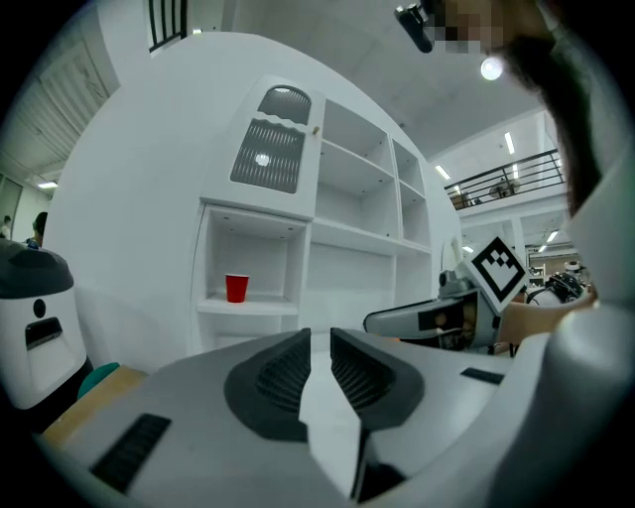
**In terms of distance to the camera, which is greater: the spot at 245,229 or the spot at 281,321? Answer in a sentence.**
Of the spot at 245,229 and the spot at 281,321, the more remote from the camera is the spot at 281,321.

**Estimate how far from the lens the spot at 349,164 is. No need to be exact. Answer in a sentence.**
The camera sees the spot at 349,164 at a depth of 57 centimetres.

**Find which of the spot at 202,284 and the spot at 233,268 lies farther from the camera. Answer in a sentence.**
Between the spot at 202,284 and the spot at 233,268, the more distant from the lens is the spot at 233,268.

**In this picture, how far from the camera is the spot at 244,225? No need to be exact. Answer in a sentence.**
The depth at the spot at 244,225 is 43 centimetres.

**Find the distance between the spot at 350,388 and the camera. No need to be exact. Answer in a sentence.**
The distance from the camera to the spot at 350,388 is 8 centimetres.

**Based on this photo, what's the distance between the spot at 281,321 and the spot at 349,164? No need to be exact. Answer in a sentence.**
The 3D distance between the spot at 281,321 and the spot at 349,164 comes to 71 centimetres.

